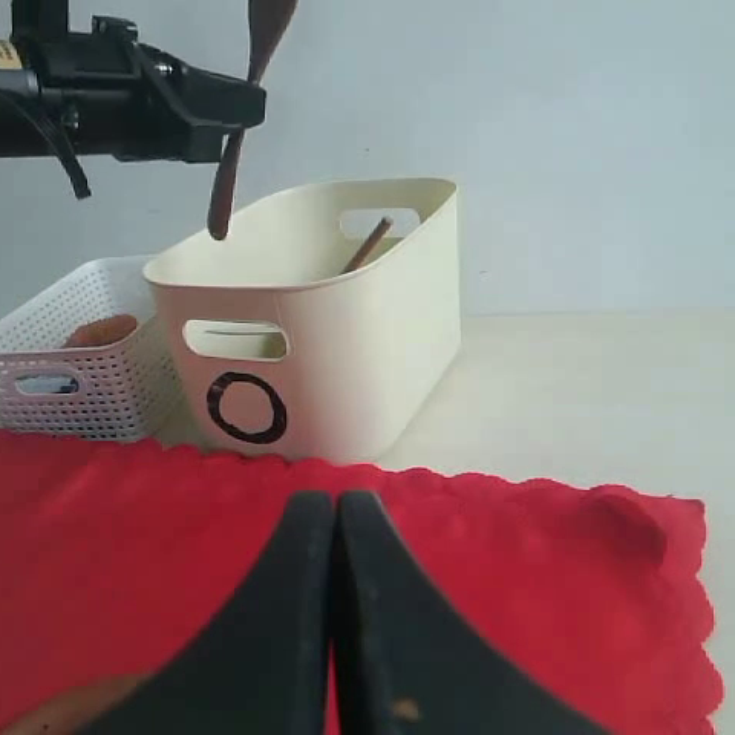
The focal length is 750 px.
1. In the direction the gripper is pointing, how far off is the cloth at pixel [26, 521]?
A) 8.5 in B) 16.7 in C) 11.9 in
C) 11.9 in
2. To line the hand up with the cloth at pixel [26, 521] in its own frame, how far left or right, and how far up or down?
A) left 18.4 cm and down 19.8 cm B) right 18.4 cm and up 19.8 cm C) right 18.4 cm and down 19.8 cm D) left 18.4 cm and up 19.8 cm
A) left 18.4 cm and down 19.8 cm
